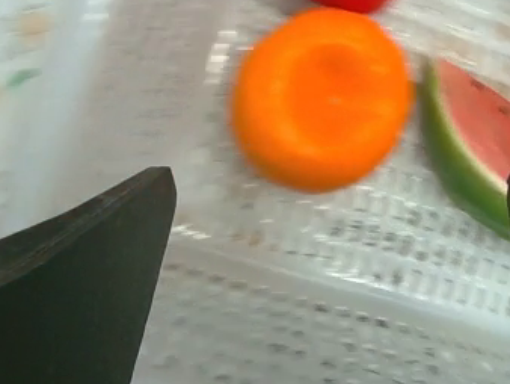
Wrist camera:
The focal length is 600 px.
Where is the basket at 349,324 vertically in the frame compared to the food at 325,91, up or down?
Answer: down
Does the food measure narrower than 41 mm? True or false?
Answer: false
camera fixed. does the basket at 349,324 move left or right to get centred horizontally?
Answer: left
